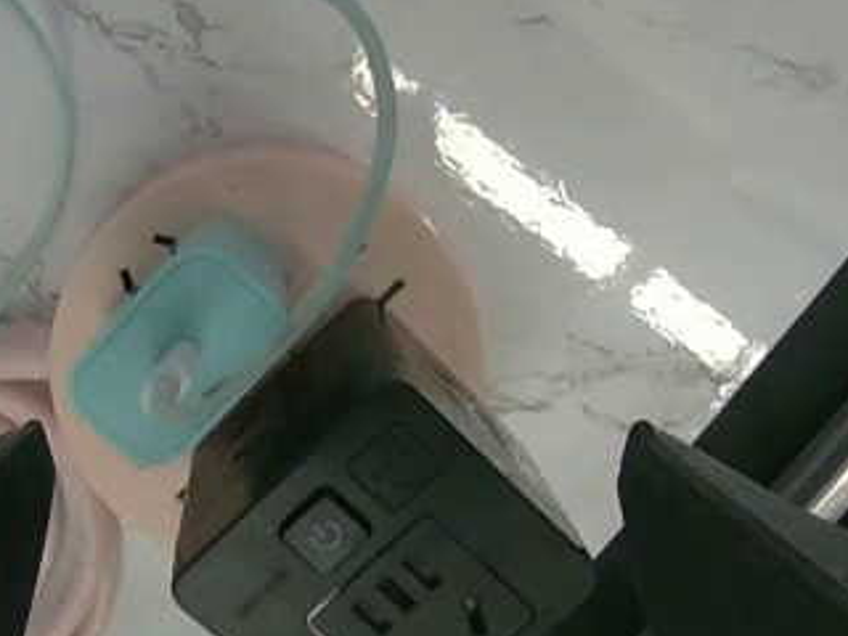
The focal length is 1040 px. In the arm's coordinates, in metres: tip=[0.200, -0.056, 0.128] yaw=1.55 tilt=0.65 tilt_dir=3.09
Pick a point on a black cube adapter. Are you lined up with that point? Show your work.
Black cube adapter: at (377, 547)
Spot straight below the gripper: (326, 357)
Gap right in the picture ≈ 0.009 m
Gap up in the picture ≈ -0.029 m
Picture right, in the arm's axes = (cos(yaw), sin(yaw)) = (cos(1.55), sin(1.55)) = (0.021, 1.000)
Picture up, in the arm's axes = (-sin(yaw), cos(yaw)) = (-1.000, 0.021)
Move = gap right × picture right + gap up × picture up = 0.009 × (0.021, 1.000) + (-0.029) × (-1.000, 0.021) = (0.029, 0.008) m
Goal = tip + move = (0.200, -0.056) + (0.029, 0.008) = (0.229, -0.048) m
Length of the move = √(0.029² + 0.008²) = 0.030 m
Lined up (within 0.02 m)? 0.030 ≥ 0.02, so no
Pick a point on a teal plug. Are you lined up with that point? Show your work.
Teal plug: at (205, 319)
Spot straight below the gripper: (326, 357)
Gap right in the picture ≈ -0.022 m
Gap up in the picture ≈ 0.010 m
Picture right, in the arm's axes = (cos(yaw), sin(yaw)) = (cos(1.55), sin(1.55)) = (0.021, 1.000)
Picture up, in the arm's axes = (-sin(yaw), cos(yaw)) = (-1.000, 0.021)
Move = gap right × picture right + gap up × picture up = -0.022 × (0.021, 1.000) + 0.010 × (-1.000, 0.021) = (-0.010, -0.022) m
Goal = tip + move = (0.200, -0.056) + (-0.010, -0.022) = (0.190, -0.078) m
Length of the move = √((-0.010)² + (-0.022)²) = 0.024 m
Lined up (within 0.02 m)? 0.024 ≥ 0.02, so no
